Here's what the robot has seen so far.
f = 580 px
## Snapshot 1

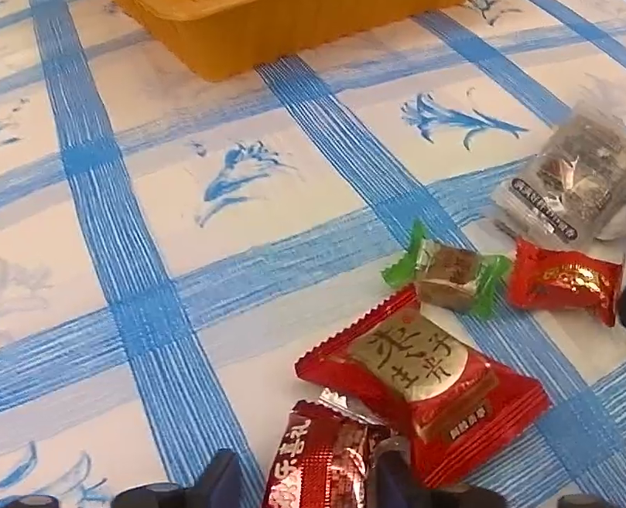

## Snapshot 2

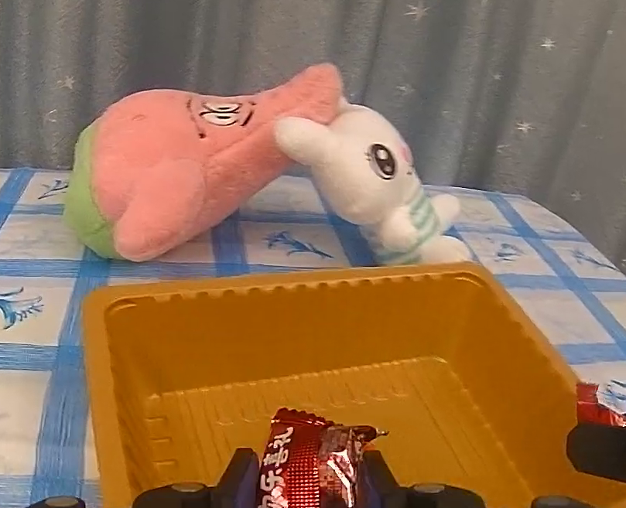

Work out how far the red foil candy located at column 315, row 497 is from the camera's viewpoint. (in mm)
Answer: 133 mm
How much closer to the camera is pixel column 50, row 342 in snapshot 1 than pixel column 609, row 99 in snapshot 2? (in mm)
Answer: 561 mm
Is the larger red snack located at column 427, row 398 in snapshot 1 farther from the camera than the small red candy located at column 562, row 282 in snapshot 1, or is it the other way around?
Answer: The small red candy
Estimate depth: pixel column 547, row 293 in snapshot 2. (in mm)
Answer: 536 mm
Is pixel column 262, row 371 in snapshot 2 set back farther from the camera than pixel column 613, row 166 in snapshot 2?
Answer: Nope
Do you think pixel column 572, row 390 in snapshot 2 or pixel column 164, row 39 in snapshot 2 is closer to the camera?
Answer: Pixel column 572, row 390 in snapshot 2
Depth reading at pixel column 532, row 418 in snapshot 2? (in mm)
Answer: 333 mm
